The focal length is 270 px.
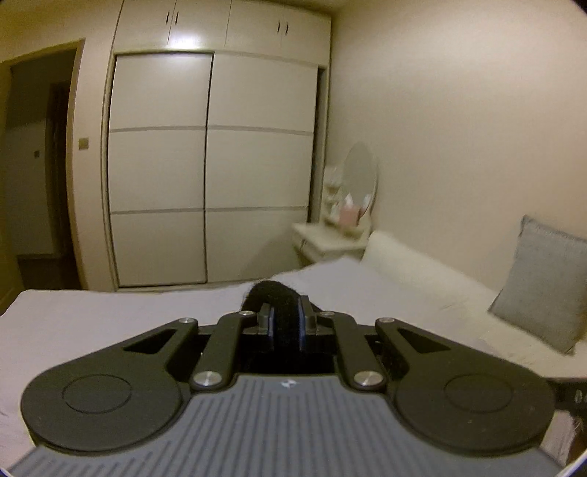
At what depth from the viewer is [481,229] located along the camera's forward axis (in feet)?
3.26

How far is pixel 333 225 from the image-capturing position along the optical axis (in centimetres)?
194.1

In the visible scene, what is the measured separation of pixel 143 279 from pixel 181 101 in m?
1.47

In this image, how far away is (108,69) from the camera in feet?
4.75

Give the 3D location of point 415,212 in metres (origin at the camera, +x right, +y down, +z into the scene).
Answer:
(0.686, -0.121, 1.359)

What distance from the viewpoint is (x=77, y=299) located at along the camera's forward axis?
92.5 centimetres

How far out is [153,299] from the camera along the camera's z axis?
1.05 m

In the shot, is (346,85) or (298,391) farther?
(346,85)

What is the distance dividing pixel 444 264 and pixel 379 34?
156.7 centimetres

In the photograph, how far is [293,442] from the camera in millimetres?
41

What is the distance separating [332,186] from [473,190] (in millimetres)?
1073

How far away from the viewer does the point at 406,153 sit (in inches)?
55.32

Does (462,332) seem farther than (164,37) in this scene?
No

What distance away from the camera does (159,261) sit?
2.08 meters

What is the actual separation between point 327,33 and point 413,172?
1.65 meters

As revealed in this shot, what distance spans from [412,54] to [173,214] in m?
2.03

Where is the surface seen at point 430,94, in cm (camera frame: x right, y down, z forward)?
(76.6, -75.9, 119.5)

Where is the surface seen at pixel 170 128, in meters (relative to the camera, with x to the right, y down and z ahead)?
(-0.887, -0.807, 1.817)

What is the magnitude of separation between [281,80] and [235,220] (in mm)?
1257

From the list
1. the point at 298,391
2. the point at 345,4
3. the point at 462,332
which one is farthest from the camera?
the point at 345,4

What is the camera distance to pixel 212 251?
7.364 ft

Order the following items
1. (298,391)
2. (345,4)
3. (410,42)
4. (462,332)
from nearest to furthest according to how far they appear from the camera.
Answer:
1. (298,391)
2. (462,332)
3. (410,42)
4. (345,4)

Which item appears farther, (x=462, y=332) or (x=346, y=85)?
(x=346, y=85)
